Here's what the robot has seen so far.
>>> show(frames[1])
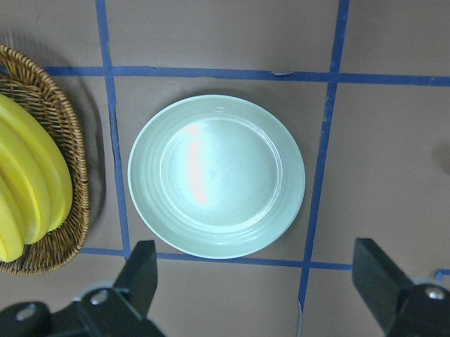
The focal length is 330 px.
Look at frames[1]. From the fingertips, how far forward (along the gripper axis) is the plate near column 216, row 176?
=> about 22 cm
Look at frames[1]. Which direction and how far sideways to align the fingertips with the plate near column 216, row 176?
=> 3 cm left
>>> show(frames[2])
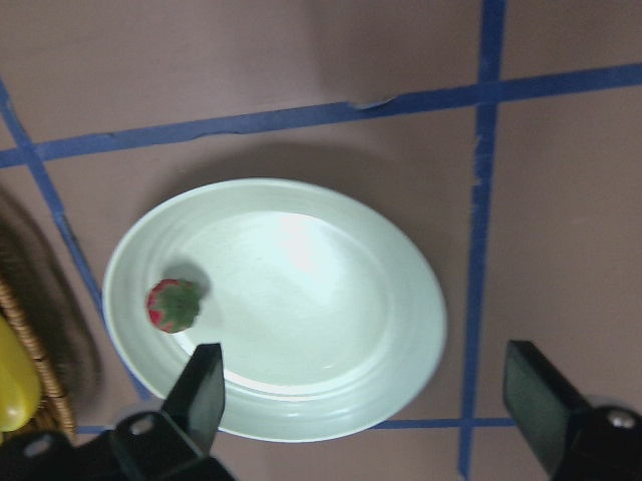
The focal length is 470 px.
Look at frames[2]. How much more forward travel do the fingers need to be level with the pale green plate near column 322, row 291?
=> about 12 cm
